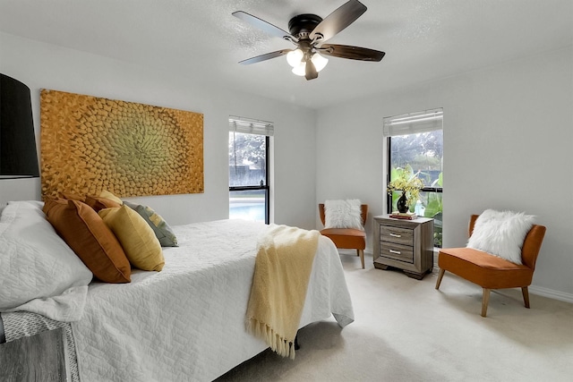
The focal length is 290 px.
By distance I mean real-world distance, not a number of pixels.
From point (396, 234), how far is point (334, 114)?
7.43 feet

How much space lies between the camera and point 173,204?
3.44m

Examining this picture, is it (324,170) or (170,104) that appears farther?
(324,170)

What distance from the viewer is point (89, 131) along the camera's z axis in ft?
9.17

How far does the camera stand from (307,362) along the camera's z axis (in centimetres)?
194

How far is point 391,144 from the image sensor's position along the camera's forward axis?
4336mm

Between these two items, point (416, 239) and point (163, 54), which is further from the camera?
point (416, 239)

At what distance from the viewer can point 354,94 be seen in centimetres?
431

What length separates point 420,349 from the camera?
208 cm

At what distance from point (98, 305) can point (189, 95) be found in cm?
286

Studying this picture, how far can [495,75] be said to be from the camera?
10.7 ft

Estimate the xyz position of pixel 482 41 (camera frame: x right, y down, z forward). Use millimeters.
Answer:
(1743, -1332, 2623)

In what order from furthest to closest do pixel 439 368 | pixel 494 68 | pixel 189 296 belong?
1. pixel 494 68
2. pixel 439 368
3. pixel 189 296

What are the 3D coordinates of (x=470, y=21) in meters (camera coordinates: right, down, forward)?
(1.42, -1.31, 2.28)

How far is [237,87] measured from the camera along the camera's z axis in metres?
3.91

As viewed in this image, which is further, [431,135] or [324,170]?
[324,170]

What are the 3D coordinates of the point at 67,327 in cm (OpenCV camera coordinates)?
(-86, 54, 115)

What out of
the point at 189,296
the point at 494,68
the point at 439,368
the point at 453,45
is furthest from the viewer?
the point at 494,68

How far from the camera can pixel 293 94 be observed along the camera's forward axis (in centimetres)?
425

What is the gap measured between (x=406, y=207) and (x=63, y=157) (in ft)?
12.4

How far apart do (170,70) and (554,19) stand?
11.6 ft

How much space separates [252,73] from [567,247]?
12.1 feet

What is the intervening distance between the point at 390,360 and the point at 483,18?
2574mm
